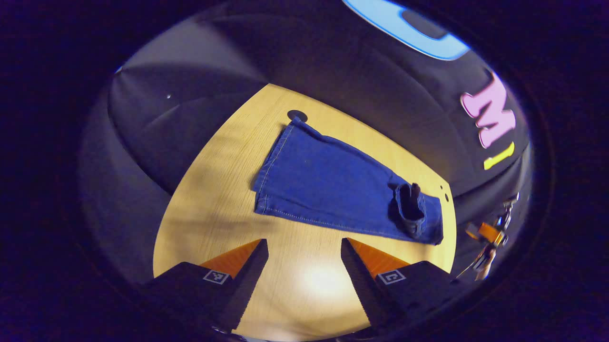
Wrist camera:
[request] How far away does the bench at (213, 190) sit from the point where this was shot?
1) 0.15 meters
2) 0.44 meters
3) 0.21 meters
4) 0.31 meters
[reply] 3
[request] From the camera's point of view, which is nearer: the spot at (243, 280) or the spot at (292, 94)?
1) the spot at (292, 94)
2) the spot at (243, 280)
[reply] 2
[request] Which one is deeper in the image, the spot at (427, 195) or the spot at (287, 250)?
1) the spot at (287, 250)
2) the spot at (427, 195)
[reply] 2
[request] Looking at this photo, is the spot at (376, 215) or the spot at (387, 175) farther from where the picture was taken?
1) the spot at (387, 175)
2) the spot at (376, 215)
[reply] 1
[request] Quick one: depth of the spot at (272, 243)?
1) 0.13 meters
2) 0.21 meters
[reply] 2
